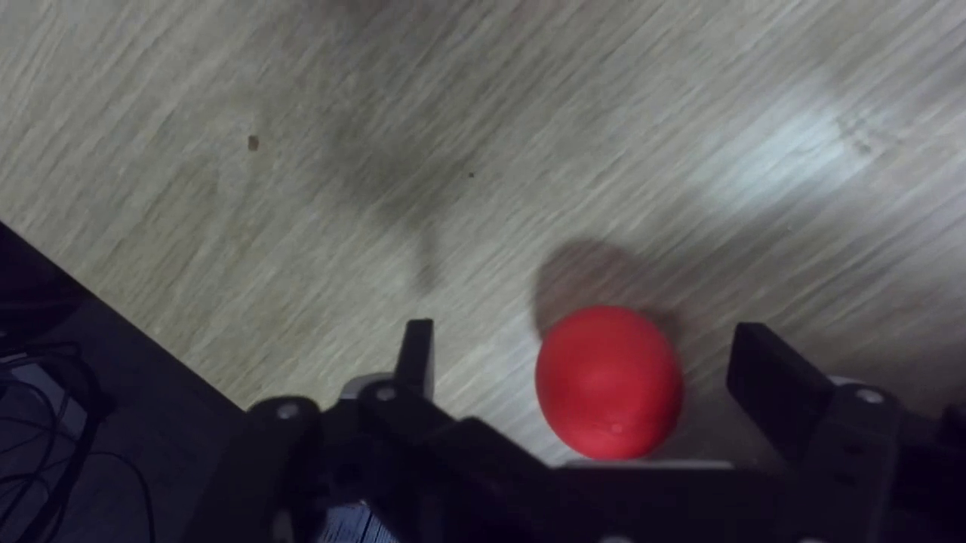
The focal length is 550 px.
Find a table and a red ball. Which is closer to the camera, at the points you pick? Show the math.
Table: pixel (324, 211), depth ≈ 16.7 cm
Red ball: pixel (610, 384), depth ≈ 13.6 cm
Compare the depths: 13.6 < 16.7
Closer to the camera: red ball
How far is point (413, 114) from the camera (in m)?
0.15
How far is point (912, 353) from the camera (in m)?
0.16
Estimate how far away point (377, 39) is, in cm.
14.8
